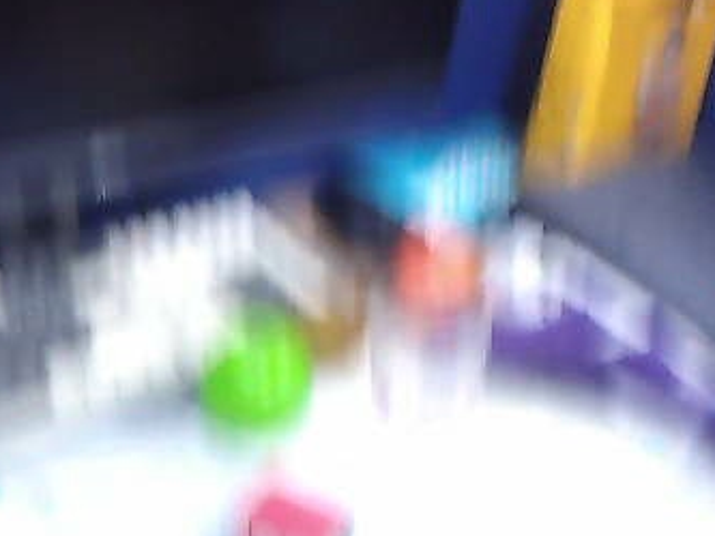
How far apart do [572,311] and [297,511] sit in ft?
0.97

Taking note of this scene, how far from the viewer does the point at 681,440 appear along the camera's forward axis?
0.68m

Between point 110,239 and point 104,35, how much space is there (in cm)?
20.6

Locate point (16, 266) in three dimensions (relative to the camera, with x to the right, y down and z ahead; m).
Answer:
(-0.240, -0.001, 0.676)

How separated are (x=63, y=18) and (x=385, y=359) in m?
0.30

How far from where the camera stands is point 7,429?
1.965 ft

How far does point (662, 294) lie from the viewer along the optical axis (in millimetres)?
744

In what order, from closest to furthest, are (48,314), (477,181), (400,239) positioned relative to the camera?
(48,314)
(400,239)
(477,181)

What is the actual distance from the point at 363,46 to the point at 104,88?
0.20 metres

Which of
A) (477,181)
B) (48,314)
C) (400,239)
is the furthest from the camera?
(477,181)

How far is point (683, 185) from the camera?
86.9 centimetres

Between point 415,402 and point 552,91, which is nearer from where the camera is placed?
point 415,402

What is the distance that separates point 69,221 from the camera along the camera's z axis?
72.0 centimetres

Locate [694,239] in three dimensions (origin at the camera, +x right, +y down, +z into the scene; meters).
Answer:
(0.263, -0.021, 0.785)

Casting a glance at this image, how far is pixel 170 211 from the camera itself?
2.645 ft

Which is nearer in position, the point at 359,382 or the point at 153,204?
the point at 359,382

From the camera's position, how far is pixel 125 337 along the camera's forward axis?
25.41 inches

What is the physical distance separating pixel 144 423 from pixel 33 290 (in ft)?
0.41

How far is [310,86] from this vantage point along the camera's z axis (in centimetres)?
68.8

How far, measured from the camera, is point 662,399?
70.1 centimetres

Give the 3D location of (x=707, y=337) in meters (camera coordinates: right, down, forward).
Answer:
(0.252, 0.051, 0.718)

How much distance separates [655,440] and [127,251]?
399 mm

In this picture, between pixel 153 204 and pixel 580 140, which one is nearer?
pixel 153 204
